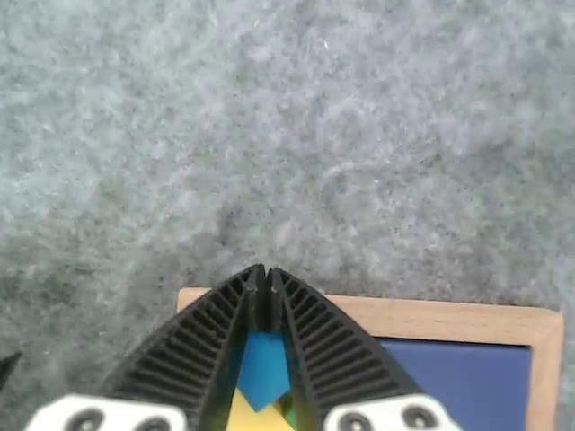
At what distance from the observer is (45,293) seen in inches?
5.05

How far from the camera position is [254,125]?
0.129m

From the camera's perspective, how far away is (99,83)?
0.415ft

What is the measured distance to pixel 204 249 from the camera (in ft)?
0.427

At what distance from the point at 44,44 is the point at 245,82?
0.206 ft

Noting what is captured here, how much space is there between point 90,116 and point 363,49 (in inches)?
3.48

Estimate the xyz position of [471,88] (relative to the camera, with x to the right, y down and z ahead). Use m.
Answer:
(0.057, -0.042, 0.133)

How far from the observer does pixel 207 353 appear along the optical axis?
3.59 inches

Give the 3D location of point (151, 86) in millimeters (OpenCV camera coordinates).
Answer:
(-45, -40, 127)

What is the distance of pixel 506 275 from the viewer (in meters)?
0.136

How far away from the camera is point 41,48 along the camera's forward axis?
0.410ft

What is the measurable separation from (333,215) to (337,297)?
0.027 meters

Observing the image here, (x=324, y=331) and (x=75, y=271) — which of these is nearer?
(x=324, y=331)

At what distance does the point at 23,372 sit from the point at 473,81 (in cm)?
17.2

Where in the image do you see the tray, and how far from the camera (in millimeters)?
[422, 318], 129 millimeters

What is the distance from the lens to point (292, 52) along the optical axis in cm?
12.9

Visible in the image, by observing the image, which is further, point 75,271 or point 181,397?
point 75,271
